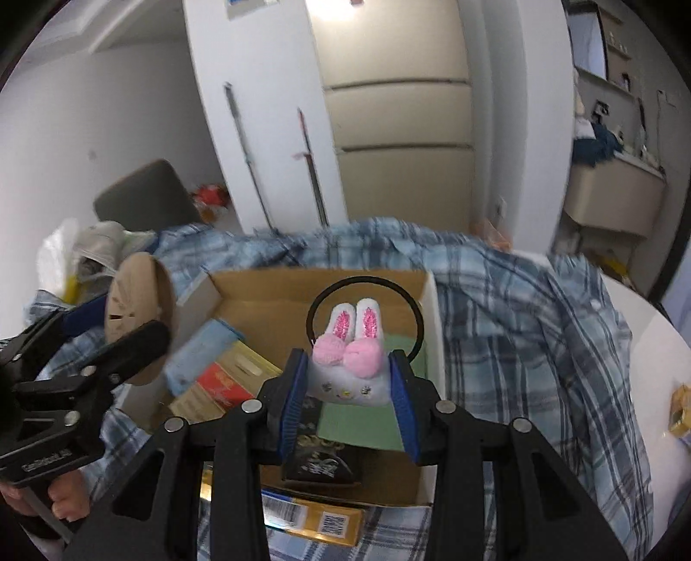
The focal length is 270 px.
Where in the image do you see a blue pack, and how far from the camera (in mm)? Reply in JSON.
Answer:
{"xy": [203, 349], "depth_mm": 207}

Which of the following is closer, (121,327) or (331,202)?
(121,327)

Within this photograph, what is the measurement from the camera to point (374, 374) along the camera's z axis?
103 millimetres

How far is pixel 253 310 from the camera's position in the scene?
27.2 centimetres

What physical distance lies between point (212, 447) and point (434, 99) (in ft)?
3.281

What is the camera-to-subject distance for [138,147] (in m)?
1.756

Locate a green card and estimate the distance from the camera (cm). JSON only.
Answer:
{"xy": [372, 427], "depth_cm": 15.0}

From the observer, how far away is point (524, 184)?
873mm

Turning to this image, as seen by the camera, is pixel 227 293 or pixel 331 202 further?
pixel 331 202

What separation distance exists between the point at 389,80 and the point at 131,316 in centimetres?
96.1

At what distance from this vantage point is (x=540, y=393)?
147mm

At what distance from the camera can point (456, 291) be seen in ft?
0.796

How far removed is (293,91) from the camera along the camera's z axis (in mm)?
1146

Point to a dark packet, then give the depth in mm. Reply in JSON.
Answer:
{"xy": [322, 464], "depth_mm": 131}

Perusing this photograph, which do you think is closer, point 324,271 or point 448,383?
point 448,383

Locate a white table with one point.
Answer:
[661,345]

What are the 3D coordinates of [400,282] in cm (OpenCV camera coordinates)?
(5.0, -0.5, 23.4)

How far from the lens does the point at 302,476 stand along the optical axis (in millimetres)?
126

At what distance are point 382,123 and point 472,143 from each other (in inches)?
13.00

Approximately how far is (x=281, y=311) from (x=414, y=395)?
0.663 feet

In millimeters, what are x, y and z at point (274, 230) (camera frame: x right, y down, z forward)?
(-492, -411, 1806)
